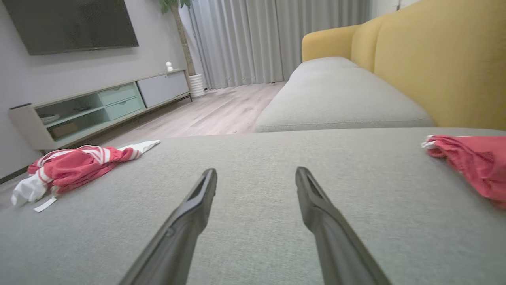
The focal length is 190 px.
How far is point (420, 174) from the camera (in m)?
0.257
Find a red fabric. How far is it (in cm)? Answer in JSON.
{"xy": [72, 168], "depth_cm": 36.9}
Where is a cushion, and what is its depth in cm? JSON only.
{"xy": [429, 227], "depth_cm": 19.1}
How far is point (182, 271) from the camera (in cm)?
6.5
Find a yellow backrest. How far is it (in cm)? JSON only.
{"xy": [440, 56], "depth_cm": 54.8}
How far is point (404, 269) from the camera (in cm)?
16.4
